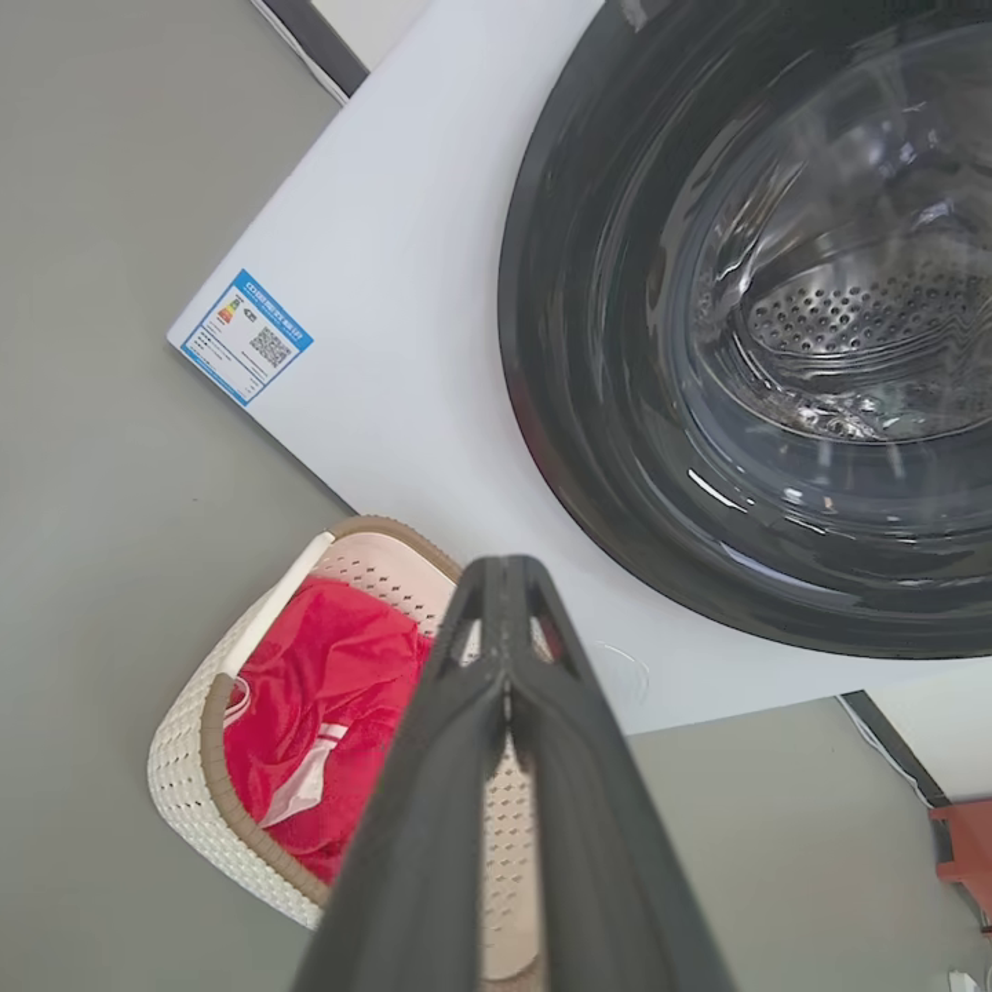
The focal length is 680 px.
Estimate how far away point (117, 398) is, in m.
0.53
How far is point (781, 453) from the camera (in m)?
0.51
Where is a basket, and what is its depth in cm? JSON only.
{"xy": [367, 553], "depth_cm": 50.5}
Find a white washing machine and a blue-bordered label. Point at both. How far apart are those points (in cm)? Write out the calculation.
White washing machine: at (831, 314), depth: about 46.1 cm
Blue-bordered label: at (244, 346), depth: about 55.7 cm
Gap in the image plane: about 44.2 cm
Depth gap = 55.7 - 46.1 = 9.6 cm
Straight-line distance = sqrt(gap in the image plane^2 + depth gap^2) = sqrt(44.2^2 + 9.6^2) = 45.2 cm
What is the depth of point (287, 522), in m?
0.62
